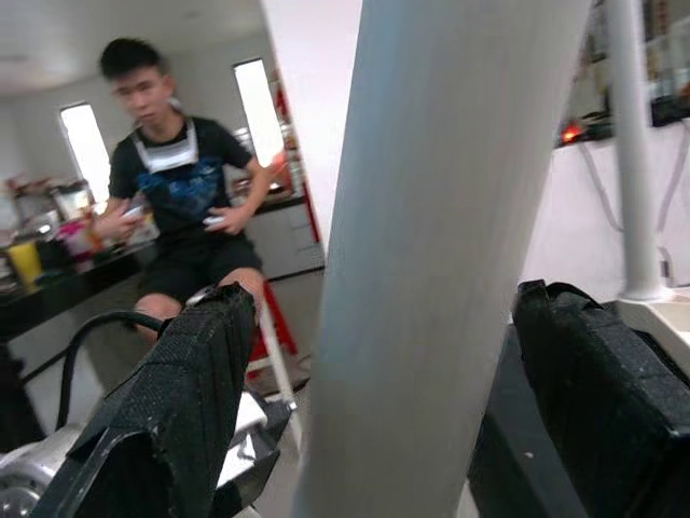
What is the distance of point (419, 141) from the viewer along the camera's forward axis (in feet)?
0.20

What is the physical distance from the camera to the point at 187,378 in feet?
0.23

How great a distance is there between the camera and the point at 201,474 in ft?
0.24

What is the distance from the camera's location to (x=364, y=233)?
0.224 feet

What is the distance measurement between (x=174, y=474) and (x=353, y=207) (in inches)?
1.91

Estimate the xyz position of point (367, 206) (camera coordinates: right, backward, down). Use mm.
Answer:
(4, -67, -8)

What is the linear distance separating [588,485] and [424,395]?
33mm

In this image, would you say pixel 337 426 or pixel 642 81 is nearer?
pixel 337 426

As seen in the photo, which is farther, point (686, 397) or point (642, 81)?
point (642, 81)

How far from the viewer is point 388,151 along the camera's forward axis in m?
0.06

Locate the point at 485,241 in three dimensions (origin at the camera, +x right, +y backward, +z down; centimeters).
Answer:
(2.1, -6.3, -0.2)

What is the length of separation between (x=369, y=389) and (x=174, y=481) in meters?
0.03

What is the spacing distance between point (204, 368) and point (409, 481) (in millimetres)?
41

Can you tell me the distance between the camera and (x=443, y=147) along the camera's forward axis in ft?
0.20

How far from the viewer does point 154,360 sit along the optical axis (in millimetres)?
73

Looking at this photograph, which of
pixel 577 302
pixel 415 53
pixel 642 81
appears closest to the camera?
pixel 415 53

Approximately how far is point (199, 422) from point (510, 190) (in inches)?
2.40

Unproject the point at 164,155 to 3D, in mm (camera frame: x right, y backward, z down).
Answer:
(-570, -1385, -325)

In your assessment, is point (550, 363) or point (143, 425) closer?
point (143, 425)

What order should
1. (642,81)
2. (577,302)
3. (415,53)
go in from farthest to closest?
1. (642,81)
2. (577,302)
3. (415,53)

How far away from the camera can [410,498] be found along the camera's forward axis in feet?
0.25

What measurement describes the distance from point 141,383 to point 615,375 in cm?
7.4

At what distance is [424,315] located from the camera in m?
0.07
